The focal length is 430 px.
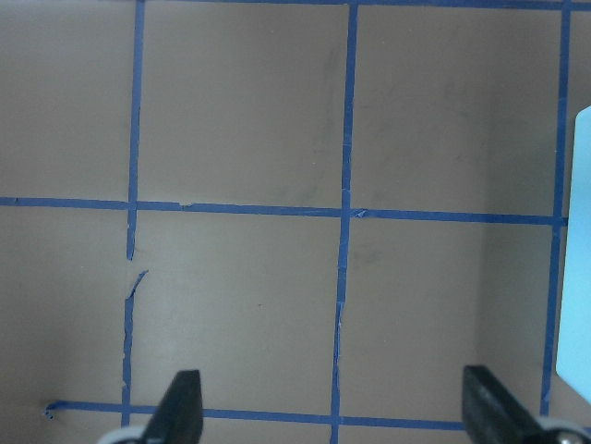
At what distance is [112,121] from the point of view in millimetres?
493

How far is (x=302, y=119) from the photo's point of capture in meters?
0.486

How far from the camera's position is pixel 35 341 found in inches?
19.83

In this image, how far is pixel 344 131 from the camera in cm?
48.5

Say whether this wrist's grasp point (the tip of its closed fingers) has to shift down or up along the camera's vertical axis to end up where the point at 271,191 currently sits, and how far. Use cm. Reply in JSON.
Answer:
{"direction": "up", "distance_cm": 9.1}

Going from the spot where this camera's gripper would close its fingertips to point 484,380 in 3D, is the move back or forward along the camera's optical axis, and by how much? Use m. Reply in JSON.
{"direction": "back", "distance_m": 0.028}

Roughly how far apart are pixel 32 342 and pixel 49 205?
164 mm

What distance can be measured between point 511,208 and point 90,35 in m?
0.520

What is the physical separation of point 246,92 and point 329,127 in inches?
4.05

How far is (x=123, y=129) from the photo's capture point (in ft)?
1.616

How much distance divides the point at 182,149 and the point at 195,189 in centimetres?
4.8

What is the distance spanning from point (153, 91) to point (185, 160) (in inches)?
3.43

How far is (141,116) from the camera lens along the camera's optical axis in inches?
19.34

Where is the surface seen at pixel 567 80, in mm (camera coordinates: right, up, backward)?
(298, 155, -476)

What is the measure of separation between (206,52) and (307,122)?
0.141 m

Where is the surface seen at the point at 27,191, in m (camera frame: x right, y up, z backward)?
(-0.321, 0.033, -0.498)

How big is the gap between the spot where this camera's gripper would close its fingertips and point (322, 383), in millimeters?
360

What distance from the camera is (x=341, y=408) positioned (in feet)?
1.624

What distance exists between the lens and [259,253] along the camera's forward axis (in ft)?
1.616

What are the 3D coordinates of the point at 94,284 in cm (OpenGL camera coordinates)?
(-24.2, -7.6, -49.9)

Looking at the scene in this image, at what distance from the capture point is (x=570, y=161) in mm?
478

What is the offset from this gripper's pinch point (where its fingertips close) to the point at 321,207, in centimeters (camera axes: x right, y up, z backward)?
(1.3, 7.3, -32.9)
